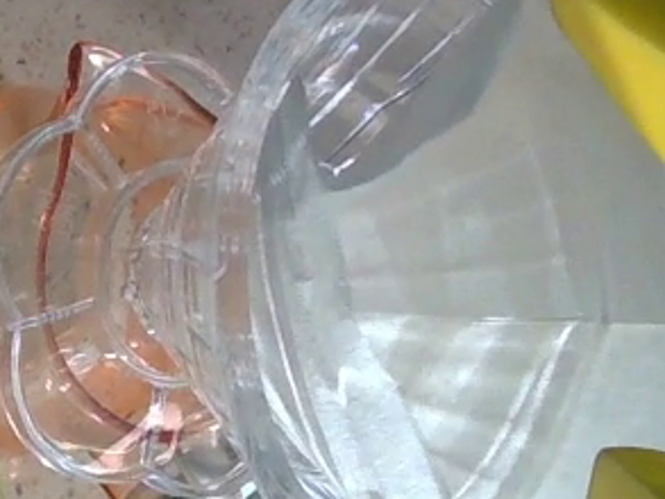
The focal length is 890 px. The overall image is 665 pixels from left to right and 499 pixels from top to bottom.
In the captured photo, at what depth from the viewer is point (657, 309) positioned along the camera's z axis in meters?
0.158

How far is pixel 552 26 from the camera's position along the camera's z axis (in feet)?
0.476

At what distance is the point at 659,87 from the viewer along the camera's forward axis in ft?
0.409

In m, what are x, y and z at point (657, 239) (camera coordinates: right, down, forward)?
(0.056, -0.002, 0.157)

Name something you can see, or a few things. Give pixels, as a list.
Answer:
- clear ribbed dripper [337,41]

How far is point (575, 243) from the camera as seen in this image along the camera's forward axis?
155mm

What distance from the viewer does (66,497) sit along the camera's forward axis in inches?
10.81

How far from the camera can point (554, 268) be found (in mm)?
155

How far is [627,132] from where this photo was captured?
0.506 ft

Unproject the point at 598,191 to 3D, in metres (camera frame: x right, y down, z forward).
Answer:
(0.045, -0.010, 0.154)

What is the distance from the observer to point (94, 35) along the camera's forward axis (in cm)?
28.1
